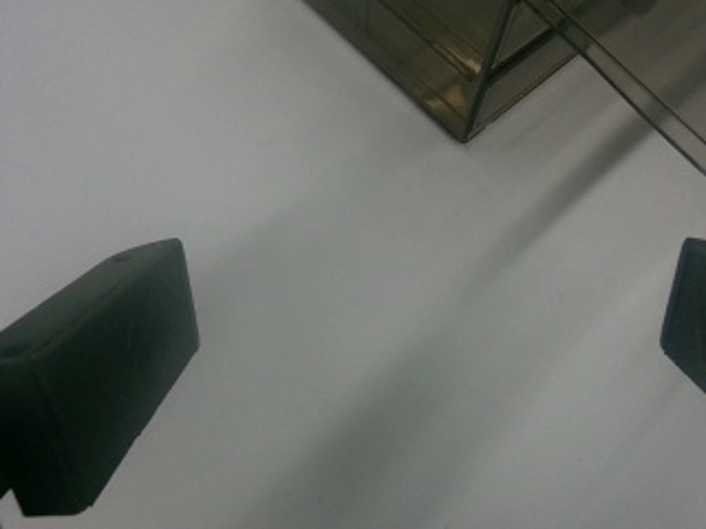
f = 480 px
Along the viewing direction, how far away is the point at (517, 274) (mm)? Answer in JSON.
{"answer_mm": 174}
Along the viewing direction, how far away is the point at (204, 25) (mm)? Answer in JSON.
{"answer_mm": 216}
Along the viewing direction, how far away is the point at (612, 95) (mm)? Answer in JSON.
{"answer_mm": 205}
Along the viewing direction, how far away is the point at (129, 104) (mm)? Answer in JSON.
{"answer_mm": 200}
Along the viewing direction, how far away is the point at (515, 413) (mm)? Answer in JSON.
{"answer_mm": 156}
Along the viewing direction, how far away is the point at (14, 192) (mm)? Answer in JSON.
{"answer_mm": 185}
